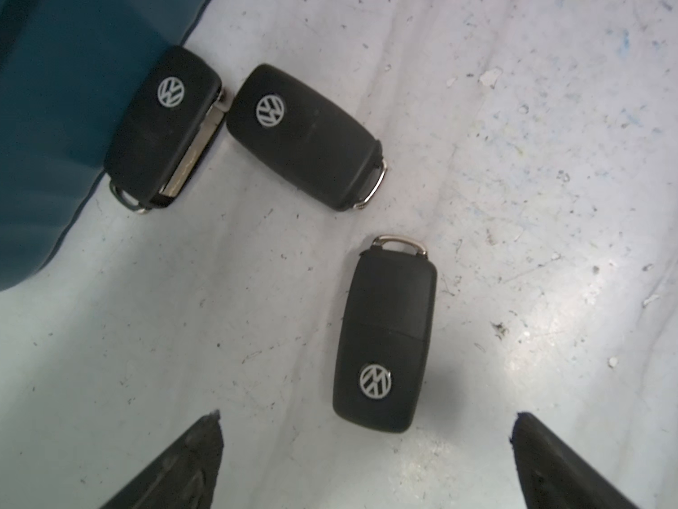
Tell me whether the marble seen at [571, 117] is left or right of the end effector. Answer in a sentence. Relative to the end effector, the marble seen at [571, 117] falls on the right.
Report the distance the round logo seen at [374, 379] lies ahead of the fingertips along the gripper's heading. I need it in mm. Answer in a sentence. Depth-wise, along the approach, the round logo seen at [374, 379] lies in front of the fingers by 17 mm.
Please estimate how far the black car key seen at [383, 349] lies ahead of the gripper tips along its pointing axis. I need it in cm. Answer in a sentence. Only counting the approach direction, the black car key seen at [383, 349] is forward of the fingertip plane by 2.1 cm.
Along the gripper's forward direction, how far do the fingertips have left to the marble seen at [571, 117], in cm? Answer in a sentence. The fingertips would draw level with the marble seen at [571, 117] after a forward move of 6.2 cm.
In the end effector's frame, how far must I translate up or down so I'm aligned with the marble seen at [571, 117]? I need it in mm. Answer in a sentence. The up/down move of the end effector in its own frame that lines it up with the marble seen at [571, 117] is 80 mm up.
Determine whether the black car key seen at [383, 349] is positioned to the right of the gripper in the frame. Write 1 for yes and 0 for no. 1
